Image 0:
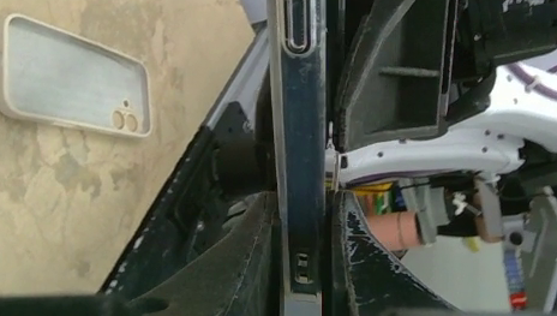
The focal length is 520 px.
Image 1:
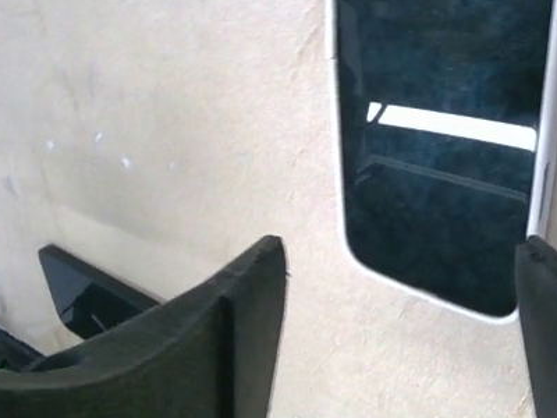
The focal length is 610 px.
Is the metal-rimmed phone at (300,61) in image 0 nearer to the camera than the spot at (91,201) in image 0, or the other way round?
metal-rimmed phone at (300,61) in image 0
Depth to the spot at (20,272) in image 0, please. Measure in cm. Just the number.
37.0
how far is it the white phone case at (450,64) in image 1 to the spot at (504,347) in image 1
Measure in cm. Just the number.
11.0
